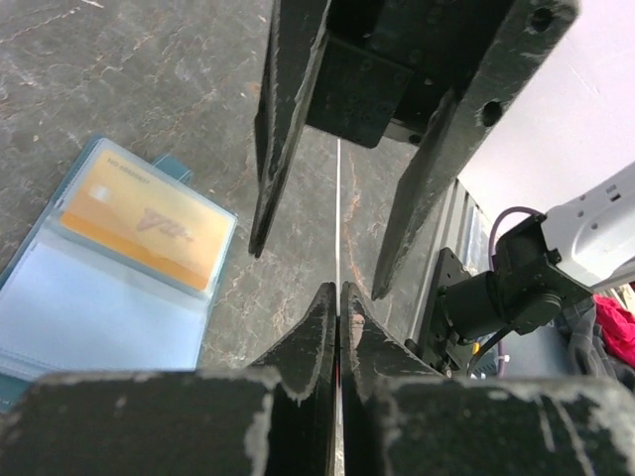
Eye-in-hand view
In this picture, how far from the camera is point (629, 59), in inches?
20.7
what depth is point (274, 188) at
(in inches)
6.1
Which object, point (388, 345) or point (398, 62), has more distance to the camera?
point (398, 62)
What's the straight distance from point (398, 62) over to point (220, 243), in inches?
6.4
How far off is point (277, 398) from point (507, 350), in inches?
22.7
Compare the depth of point (277, 398) and point (220, 243). Which is farther?
point (220, 243)
If you stretched a string from point (388, 345) straight to point (629, 59), how long would it be, in inches?
25.1
Please report the distance between the lens and point (507, 350). (in inches)
21.3
